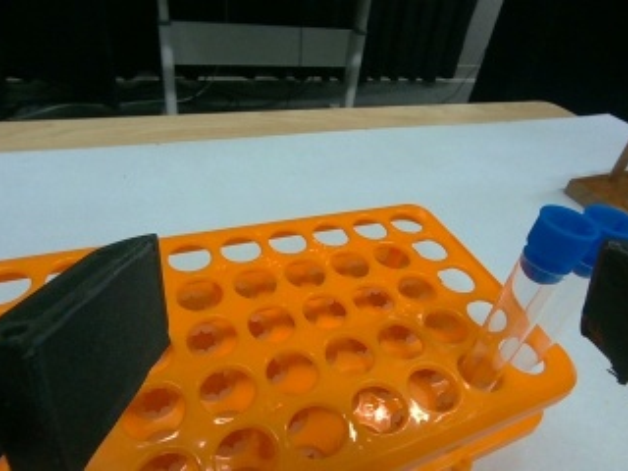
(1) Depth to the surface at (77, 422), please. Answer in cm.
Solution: 6.2 cm
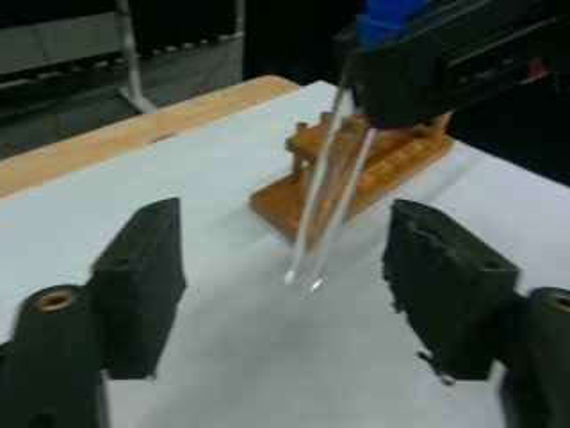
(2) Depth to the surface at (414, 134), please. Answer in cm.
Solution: 44.6 cm
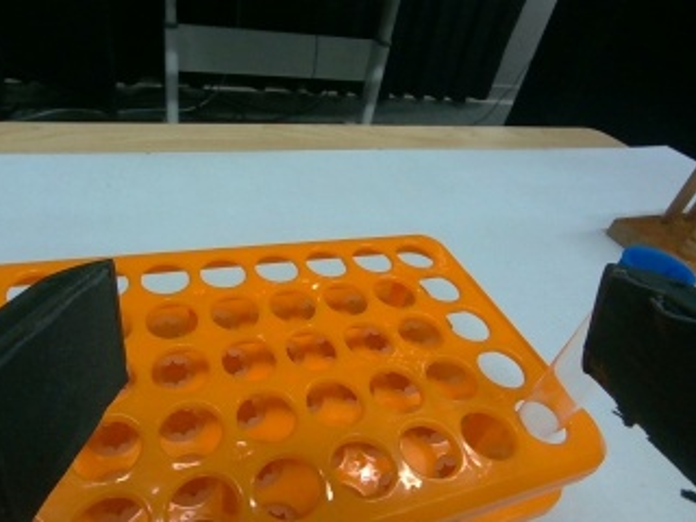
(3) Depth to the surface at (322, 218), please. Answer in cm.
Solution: 32.4 cm
